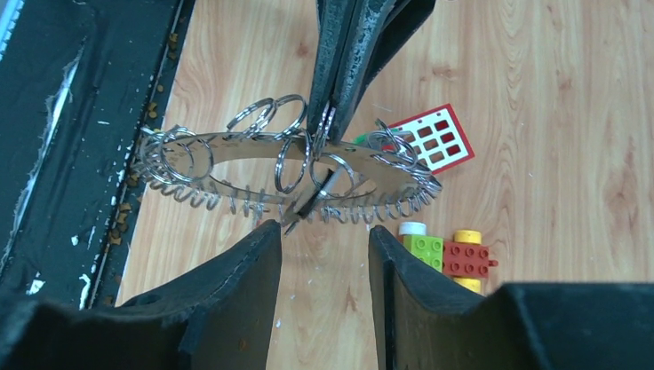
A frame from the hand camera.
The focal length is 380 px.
**Question:** How far does point [198, 45] lie from the point of view of this shot, in inches? Use a full sentence.
**Answer:** The picture puts point [198, 45] at a depth of 15.0 inches.

**Question:** How far does point [554, 190] lie from the point of view of this shot, in inches? Use a full sentence.
**Answer:** The picture puts point [554, 190] at a depth of 17.9 inches.

**Question:** How far does point [248, 314] lie from the point of view of this shot, in inches? Use a full sentence.
**Answer:** The picture puts point [248, 314] at a depth of 3.7 inches.

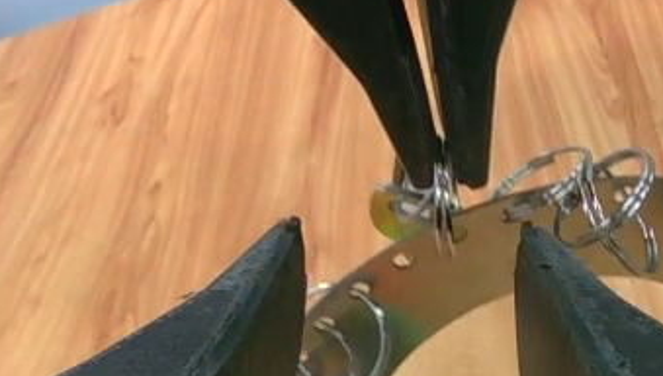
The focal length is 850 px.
**Question:** How far does point [620, 59] lie from the point of view of this shot, in inches? Use a full sentence.
**Answer:** The picture puts point [620, 59] at a depth of 18.5 inches.

**Question:** How far does point [591, 73] lie from the point of view of this shot, in inches? Use a full sentence.
**Answer:** The picture puts point [591, 73] at a depth of 18.5 inches.

**Question:** How far does point [429, 110] lie from the point of view of this shot, in inches? Use a full sentence.
**Answer:** The picture puts point [429, 110] at a depth of 5.5 inches.

